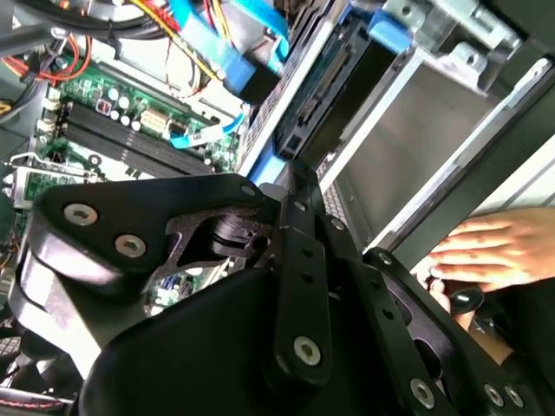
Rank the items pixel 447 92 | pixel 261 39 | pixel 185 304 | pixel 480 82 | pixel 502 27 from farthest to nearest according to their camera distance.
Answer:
pixel 261 39 → pixel 447 92 → pixel 480 82 → pixel 502 27 → pixel 185 304

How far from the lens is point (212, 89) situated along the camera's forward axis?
0.952ft

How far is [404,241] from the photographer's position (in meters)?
0.177

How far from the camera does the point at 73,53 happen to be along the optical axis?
0.264 m

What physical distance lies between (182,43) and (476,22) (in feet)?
0.516

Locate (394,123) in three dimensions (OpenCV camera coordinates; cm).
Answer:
(9.0, -6.4, 26.2)

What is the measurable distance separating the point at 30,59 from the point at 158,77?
0.287 ft

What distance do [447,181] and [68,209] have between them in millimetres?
155

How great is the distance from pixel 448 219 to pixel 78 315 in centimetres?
16.2

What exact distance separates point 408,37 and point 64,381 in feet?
1.187

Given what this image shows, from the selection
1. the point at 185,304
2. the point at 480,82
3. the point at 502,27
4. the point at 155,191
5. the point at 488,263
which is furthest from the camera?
the point at 488,263

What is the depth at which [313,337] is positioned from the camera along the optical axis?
0.068 metres

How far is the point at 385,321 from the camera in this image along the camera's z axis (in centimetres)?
8.2

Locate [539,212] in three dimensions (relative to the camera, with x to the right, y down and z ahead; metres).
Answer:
(0.292, 0.007, 0.376)

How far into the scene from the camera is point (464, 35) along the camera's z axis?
0.138m

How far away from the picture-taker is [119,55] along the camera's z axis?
0.899 feet

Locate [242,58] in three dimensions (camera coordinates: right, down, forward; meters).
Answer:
(-0.010, -0.043, 0.099)

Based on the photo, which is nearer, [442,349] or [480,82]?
[442,349]

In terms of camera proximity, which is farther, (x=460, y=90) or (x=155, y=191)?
(x=460, y=90)

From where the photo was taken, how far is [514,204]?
15.07 inches

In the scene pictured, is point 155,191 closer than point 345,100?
Yes

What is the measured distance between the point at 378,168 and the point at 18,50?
0.249m

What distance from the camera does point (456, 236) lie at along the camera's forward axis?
39.5cm
